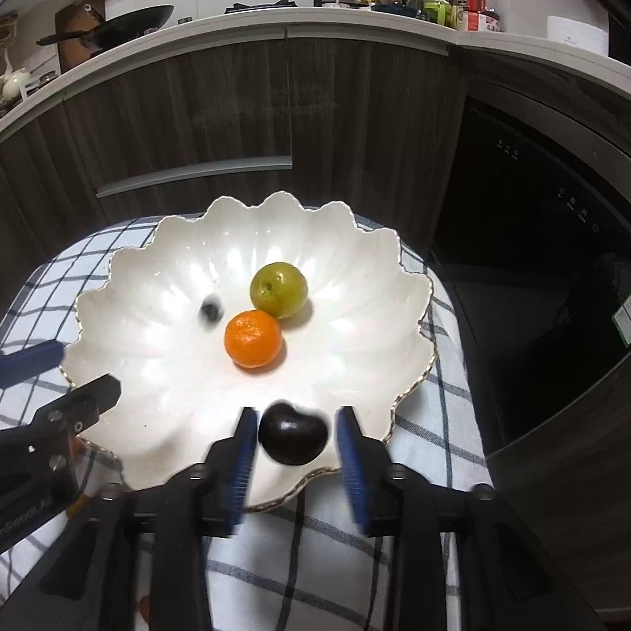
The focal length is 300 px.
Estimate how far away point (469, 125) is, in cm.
45.5
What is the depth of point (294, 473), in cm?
14.5
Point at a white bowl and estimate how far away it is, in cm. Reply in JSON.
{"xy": [358, 349], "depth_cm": 22.9}
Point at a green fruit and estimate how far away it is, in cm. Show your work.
Pixel: (277, 288)
Edges: (254, 277), (305, 301)
Apparent size = √((305 - 254)² + (301 - 277)²) = 56 px
Physical size ≈ 4.6 cm
Depth = focal length · physical size / apparent size = 300 · 4.6 / 56 = 24.6 cm
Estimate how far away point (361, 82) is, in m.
0.472
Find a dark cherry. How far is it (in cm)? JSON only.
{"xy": [293, 437], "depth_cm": 10.4}
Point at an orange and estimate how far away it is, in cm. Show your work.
Pixel: (253, 334)
Edges: (248, 310), (257, 367)
Apparent size = √((257 - 248)² + (367 - 310)²) = 58 px
Physical size ≈ 4.3 cm
Depth = focal length · physical size / apparent size = 300 · 4.3 / 58 = 22.2 cm
